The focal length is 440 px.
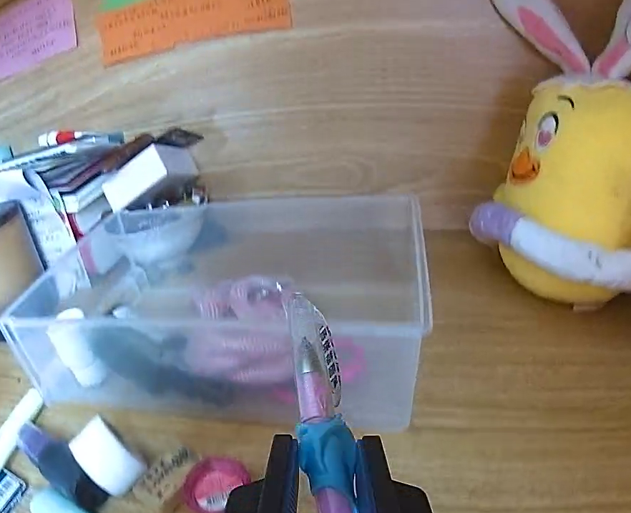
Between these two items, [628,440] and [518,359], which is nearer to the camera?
[628,440]

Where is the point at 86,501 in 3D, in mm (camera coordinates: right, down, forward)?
(-119, 118, 178)

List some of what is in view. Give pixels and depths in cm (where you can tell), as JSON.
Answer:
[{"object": "bin", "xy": [402, 311]}, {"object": "yellow chick plush", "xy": [581, 204], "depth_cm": 24.4}]

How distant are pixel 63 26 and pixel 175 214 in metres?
0.29

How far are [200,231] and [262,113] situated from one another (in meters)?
0.14

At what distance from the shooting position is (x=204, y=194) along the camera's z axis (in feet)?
1.39

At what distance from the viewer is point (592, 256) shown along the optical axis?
228 millimetres

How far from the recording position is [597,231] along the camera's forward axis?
24.0 cm

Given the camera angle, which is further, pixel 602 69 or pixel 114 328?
pixel 602 69

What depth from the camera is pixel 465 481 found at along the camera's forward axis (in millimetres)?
188

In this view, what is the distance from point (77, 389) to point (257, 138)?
0.943 feet

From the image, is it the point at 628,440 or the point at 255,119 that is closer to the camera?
the point at 628,440

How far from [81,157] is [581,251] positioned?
0.42 m

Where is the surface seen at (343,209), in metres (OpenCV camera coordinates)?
(0.021, -0.035, 0.330)

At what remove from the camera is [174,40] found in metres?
0.40

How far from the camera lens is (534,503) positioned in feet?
0.56

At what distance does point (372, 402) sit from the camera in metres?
0.21

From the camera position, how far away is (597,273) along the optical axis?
0.23 meters
